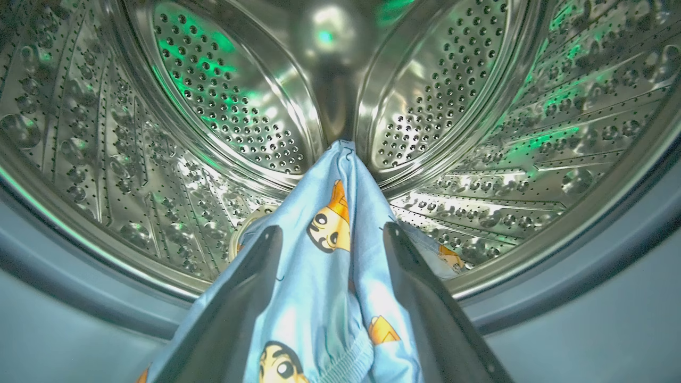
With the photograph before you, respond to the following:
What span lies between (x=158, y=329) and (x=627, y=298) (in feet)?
0.797

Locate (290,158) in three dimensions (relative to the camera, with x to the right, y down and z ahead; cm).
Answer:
(-7.6, -4.2, 40.5)

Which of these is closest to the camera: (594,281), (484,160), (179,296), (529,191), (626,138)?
(594,281)

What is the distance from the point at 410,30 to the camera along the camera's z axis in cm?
32.0

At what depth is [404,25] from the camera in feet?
1.033

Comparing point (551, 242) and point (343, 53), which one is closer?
point (551, 242)

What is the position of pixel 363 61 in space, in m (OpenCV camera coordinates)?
(0.030, -0.157, 0.332)

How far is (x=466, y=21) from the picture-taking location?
0.317m

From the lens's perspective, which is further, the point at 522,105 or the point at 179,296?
the point at 522,105

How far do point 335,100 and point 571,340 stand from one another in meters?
0.329

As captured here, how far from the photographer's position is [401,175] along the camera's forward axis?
44.4cm

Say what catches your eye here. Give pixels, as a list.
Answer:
- perforated steel drum [228,106]
- garment [330,276]

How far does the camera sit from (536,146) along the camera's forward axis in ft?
0.962

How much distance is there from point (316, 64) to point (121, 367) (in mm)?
334

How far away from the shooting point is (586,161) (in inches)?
9.42

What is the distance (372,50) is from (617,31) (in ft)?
0.771

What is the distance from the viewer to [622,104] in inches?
8.45

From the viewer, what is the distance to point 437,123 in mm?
396
